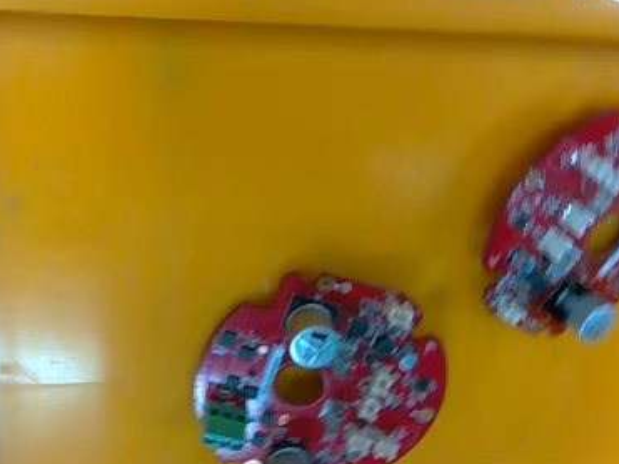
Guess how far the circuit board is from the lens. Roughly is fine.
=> 246 millimetres
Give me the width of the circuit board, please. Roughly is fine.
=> 91 millimetres
